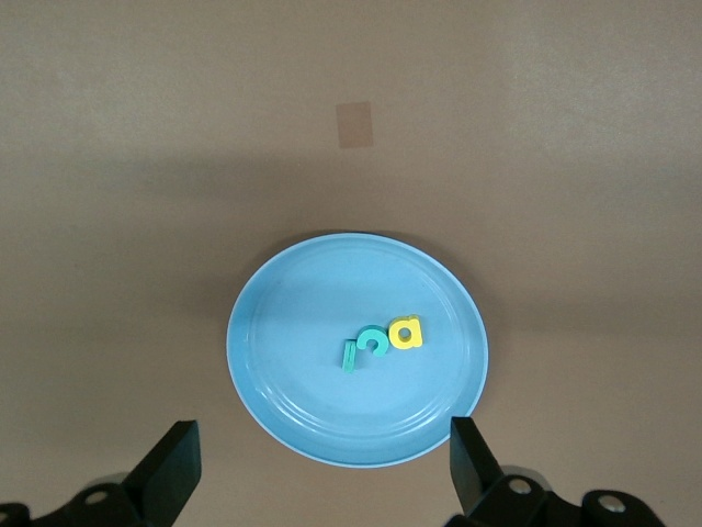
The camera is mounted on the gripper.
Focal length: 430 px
[request] How close are the fingertips to the yellow letter, distance-wise? Answer in a sentence.
[reply] The yellow letter is located 16.8 centimetres from the end effector's fingertips.
[request] left or right for the blue plate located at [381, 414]
Answer in a sentence.
[reply] Horizontally, the blue plate is offset from the gripper to the right.
[request] what's the forward distance to the blue plate from the fingertips along the tool axis
Answer in a sentence.
[reply] In the pointing direction, the distance still to close between the jaws and the blue plate is 18.5 centimetres.
